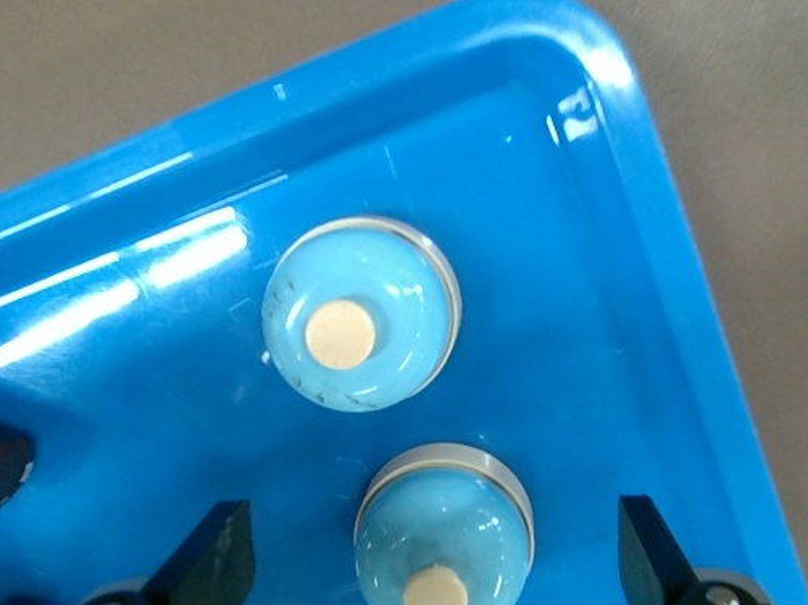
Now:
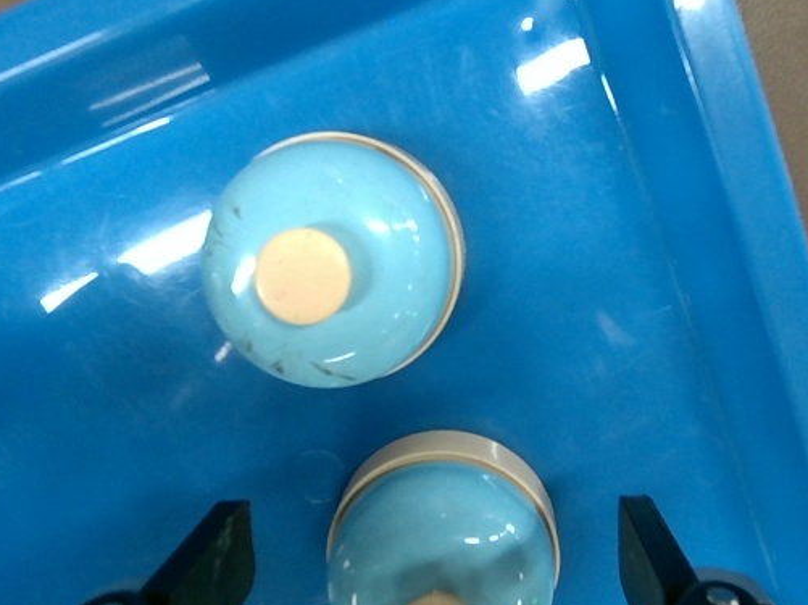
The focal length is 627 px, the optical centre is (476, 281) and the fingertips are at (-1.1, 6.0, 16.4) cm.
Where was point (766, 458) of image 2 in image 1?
[690, 464]
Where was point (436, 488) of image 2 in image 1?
[438, 487]
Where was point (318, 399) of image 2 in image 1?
[349, 418]
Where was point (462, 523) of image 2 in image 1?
[457, 515]
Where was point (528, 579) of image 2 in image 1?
[507, 560]
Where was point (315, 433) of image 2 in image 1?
[345, 442]
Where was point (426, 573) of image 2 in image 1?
[429, 551]
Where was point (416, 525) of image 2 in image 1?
[423, 515]
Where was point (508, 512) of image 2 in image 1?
[494, 507]
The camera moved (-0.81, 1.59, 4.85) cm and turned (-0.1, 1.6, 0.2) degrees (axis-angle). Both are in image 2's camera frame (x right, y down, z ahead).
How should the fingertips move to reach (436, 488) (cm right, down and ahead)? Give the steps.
Match in image 1: (438, 487)
Lens distortion: small
Without the rotation = (438, 487) rotated by (0.1, -1.6, -0.2) degrees = (421, 486)
Parallax in x = 421 − 436 = -15 px
Pixels from centre = 421 − 476 = -55 px
Depth = (focal length × move right − pixels from centre × move ahead) / parallax = (627 × (-0.81) − (-55) × 4.85) / (-15) = (-507.87 − (-266.75)) / (-15) = -241.12 / (-15) = 16.1 cm
Right of the camera = (x − centre x) × depth / focal length = (436 − 476) × 16.1 / 627 = -1.0 cm
Down from the camera = (y − centre y) × depth / focal length = (488 − 281) × 16.1 / 627 = 5.3 cm
From the fingertips = (right, down, depth) − fingertips = (-1.0, 5.3, 16.1) − (-1.1, 6.0, 16.4) = (0.1, -0.7, -0.3) cm
Is that point where the fingertips would close? yes
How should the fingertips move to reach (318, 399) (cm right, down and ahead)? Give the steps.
Match in image 1: (349, 418)
Lens distortion: small
Without the rotation = (349, 418) rotated by (0.1, -1.6, -0.2) degrees = (331, 418)
Parallax in y = 418 − 399 = 19 px
Pixels from centre = 418 − 281 = 137 px
Depth = (focal length × move down − pixels from centre × move ahead) / parallax = (627 × 1.59 − 137 × 4.85) / 19 = (996.93 − 664.45) / 19 = 332.48 / 19 = 17.5 cm
Right of the camera = (x − centre x) × depth / focal length = (318 − 476) × 17.5 / 627 = -4.4 cm
Down from the camera = (y − centre y) × depth / focal length = (399 − 281) × 17.5 / 627 = 3.3 cm
From the fingertips = (right, down, depth) − fingertips = (-4.4, 3.3, 17.5) − (-1.1, 6.0, 16.4) = (-3.3, -2.7, 1.1) cm
Is that point where the fingertips would close? no
